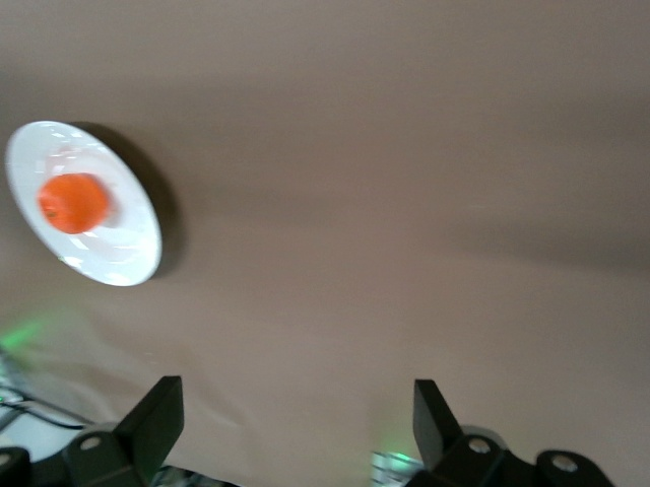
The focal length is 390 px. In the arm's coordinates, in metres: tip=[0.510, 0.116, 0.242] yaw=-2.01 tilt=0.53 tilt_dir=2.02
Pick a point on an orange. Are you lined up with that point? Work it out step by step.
Orange: at (72, 203)
Where the gripper would land: (405, 184)
Offset right in the picture ≈ -0.373 m
Offset up in the picture ≈ -0.048 m
Picture right, in the arm's axes = (cos(yaw), sin(yaw)) = (cos(-2.01), sin(-2.01)) = (-0.425, -0.905)
Picture up, in the arm's axes = (-sin(yaw), cos(yaw)) = (0.905, -0.425)
Move = offset right × picture right + offset up × picture up = -0.373 × (-0.425, -0.905) + (-0.048) × (0.905, -0.425) = (0.115, 0.358) m
New position = tip + move = (0.510, 0.116) + (0.115, 0.358) = (0.625, 0.474) m
Length of the move = √(0.115² + 0.358²) = 0.376 m
Lined up (within 0.02 m)? 0.376 ≥ 0.02, so no
